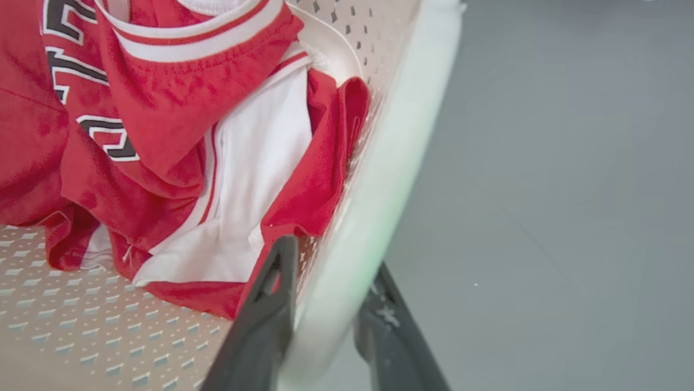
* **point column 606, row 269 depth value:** 26.7 cm
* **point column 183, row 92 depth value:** 20.0 cm
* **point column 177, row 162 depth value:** 20.3 cm
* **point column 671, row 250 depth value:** 26.7 cm
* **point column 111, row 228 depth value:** 20.4 cm
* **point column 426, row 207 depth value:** 27.3 cm
